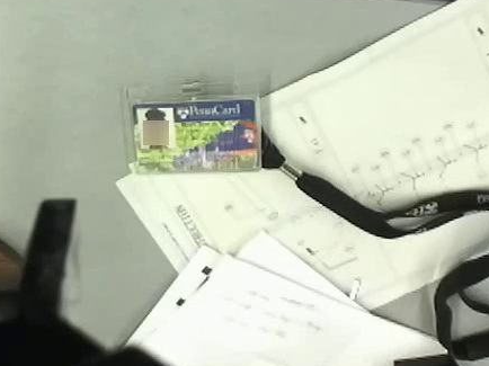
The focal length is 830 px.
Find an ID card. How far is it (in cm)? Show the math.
Position in the image: (202, 136)
Endpoints: (135, 138), (259, 134)
Size in the image = √((259 - 135)² + (138 - 134)²) = 124 px
Physical size ≈ 8.6 cm
Distance = focal length · physical size / size in the image = 830 · 8.6 / 124 = 57.6 cm
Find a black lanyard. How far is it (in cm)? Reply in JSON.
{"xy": [482, 203], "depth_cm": 60.2}
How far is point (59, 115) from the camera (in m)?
0.580
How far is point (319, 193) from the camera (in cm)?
59.5
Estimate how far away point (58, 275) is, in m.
0.128
